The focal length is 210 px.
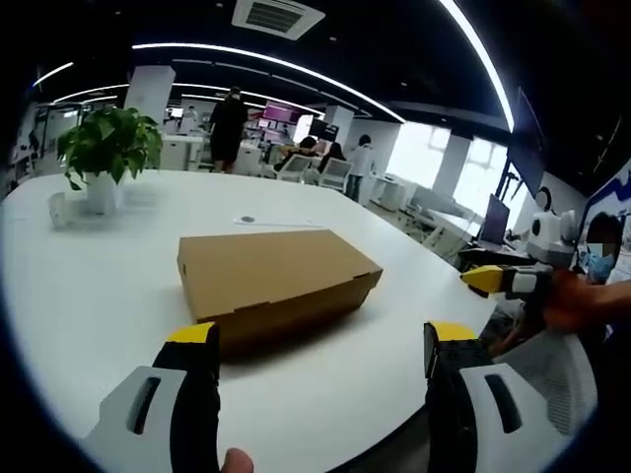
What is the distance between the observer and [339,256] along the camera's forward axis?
0.34 meters

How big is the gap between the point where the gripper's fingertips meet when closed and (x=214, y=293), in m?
0.13

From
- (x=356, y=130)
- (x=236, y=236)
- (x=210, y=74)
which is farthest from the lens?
(x=356, y=130)

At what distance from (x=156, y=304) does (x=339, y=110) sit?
22.876ft

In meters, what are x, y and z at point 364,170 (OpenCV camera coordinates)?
(0.769, -1.187, 3.734)

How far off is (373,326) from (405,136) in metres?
6.12

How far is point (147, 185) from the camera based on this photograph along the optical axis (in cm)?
58.4

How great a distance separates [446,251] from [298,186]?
6.696 ft

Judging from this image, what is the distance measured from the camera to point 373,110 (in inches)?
224.38

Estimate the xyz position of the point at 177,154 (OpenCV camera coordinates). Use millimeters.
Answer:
(-2069, -1141, 2279)

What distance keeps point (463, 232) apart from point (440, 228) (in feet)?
1.02

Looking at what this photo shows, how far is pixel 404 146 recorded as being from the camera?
5213 millimetres

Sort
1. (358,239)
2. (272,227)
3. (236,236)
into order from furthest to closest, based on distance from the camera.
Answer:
(358,239)
(272,227)
(236,236)

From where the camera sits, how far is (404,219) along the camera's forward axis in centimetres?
439.2

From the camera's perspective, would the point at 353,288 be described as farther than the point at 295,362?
Yes

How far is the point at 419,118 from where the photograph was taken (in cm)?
472.6

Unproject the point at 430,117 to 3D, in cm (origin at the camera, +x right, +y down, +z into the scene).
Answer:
(285.8, -311.0, 439.2)

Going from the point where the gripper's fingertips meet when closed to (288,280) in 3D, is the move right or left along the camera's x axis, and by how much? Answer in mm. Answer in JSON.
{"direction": "left", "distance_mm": 40}

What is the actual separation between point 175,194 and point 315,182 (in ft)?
9.99

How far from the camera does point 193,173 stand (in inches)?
34.07

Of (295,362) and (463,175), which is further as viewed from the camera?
(463,175)

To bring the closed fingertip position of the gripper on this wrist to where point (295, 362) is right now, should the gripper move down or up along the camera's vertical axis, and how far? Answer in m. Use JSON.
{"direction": "down", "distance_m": 0.118}

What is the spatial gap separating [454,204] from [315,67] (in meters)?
4.32

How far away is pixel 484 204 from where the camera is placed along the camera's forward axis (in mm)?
3580

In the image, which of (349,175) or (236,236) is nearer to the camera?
(236,236)

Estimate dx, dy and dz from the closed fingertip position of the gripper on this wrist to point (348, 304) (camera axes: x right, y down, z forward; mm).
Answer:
(44, 65, 206)

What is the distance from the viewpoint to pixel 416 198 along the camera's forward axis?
14.683 ft
